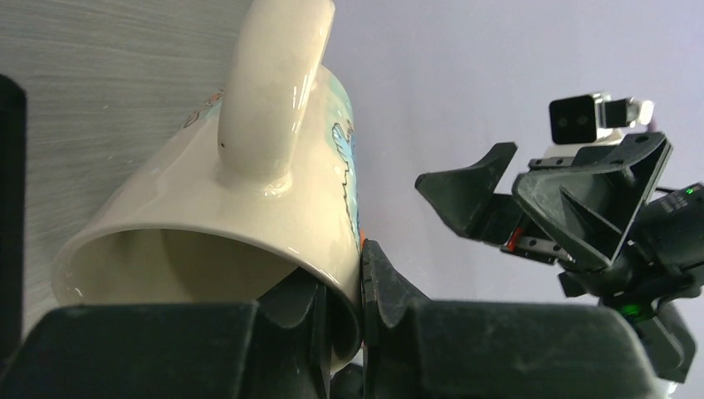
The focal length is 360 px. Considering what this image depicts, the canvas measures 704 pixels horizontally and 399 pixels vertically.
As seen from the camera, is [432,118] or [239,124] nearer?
[239,124]

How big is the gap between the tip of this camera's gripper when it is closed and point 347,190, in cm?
3.1

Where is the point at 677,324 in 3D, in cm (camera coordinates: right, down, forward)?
(27.2, 10.2, 29.6)

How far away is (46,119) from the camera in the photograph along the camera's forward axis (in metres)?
0.346

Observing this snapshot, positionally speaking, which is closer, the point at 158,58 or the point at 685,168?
the point at 158,58

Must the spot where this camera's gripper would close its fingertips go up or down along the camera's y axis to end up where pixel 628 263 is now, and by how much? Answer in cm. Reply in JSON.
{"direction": "down", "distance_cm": 3.4}

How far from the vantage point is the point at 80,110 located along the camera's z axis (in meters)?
0.374

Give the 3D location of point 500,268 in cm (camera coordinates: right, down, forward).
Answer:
(29.4, 13.2, 70.7)

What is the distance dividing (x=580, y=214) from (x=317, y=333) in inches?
8.32

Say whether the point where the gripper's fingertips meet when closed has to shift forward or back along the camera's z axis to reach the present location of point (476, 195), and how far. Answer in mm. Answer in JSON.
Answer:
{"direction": "forward", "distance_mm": 166}

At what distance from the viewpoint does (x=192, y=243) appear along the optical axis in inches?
5.59

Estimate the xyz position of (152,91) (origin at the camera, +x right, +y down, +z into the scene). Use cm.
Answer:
(-25.2, -13.9, 44.9)

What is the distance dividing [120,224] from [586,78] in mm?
686

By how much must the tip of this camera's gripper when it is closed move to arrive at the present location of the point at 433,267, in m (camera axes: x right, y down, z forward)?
(0.177, 0.121, 0.613)

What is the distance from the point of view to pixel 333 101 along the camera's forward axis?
160mm

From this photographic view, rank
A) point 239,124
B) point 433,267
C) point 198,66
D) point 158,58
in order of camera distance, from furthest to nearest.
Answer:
point 433,267 > point 198,66 > point 158,58 > point 239,124

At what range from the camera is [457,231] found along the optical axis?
314mm

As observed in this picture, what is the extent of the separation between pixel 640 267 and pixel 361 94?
0.558m

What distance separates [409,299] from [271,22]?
0.070 meters

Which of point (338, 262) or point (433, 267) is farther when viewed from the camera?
point (433, 267)

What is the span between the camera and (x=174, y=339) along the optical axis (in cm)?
3.2

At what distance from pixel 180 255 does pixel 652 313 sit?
359mm

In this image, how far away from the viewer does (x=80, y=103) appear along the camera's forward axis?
1.230ft

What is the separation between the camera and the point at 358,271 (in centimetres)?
11.2

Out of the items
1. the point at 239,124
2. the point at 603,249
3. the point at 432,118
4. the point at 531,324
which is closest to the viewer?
the point at 531,324

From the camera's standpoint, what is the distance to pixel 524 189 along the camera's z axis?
8.10 inches

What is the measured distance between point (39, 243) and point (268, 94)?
37.4 cm
